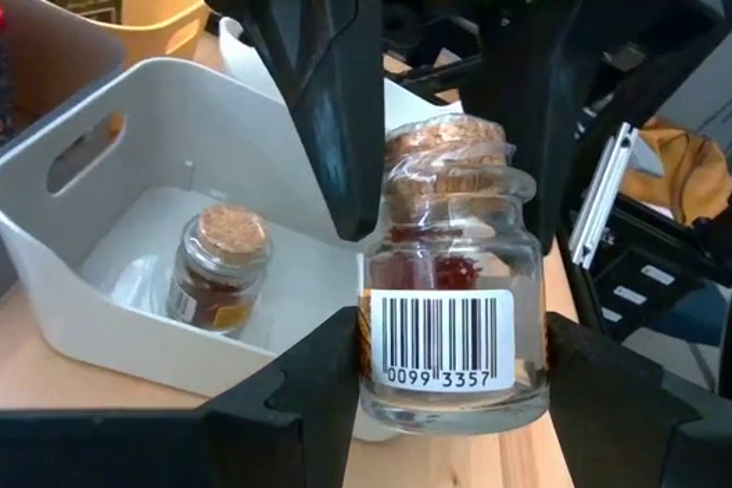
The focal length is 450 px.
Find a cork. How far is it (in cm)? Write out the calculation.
Location: (230, 233)
Edge pixels: (197, 234), (266, 234)
Span in the image = 266 - 197 = 69 px
Real span ≈ 2.7 cm
Depth = focal length · real span / span in the image = 450 · 2.7 / 69 = 17.6 cm
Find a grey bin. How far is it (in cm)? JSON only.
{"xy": [67, 56], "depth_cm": 22.1}
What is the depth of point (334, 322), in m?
0.097
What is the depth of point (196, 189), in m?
0.266
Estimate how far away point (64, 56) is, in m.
0.221
